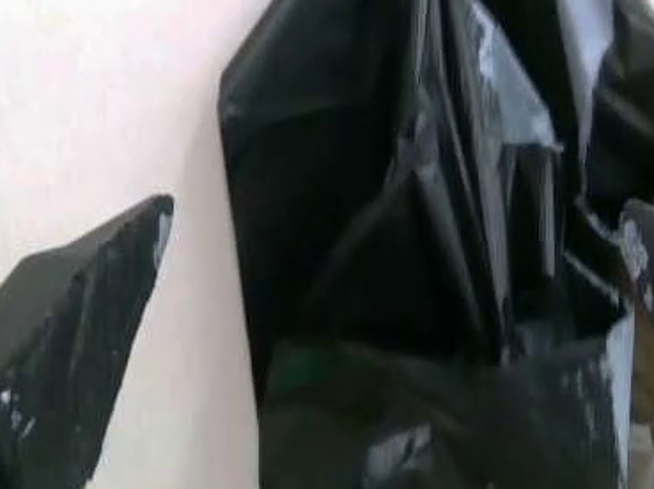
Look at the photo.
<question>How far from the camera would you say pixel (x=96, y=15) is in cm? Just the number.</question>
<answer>31.6</answer>
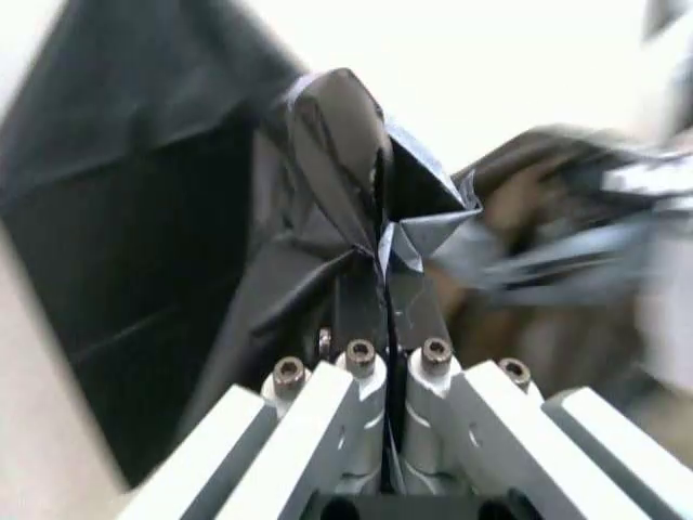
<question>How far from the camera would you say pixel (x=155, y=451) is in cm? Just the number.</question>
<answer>35.1</answer>
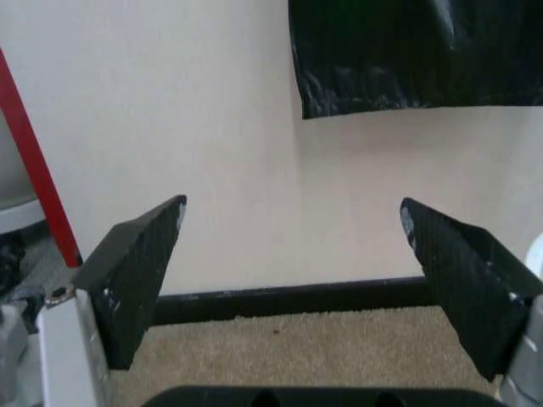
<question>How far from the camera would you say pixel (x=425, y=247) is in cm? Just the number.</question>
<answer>10.6</answer>
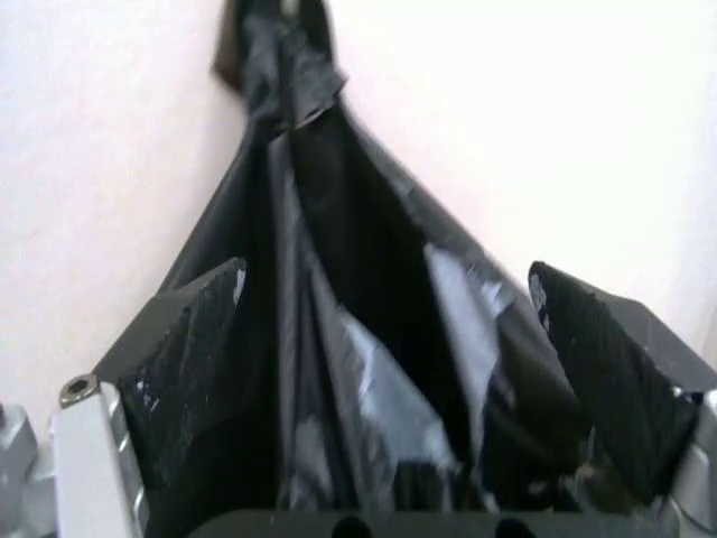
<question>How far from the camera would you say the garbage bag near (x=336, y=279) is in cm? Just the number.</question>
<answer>20.8</answer>
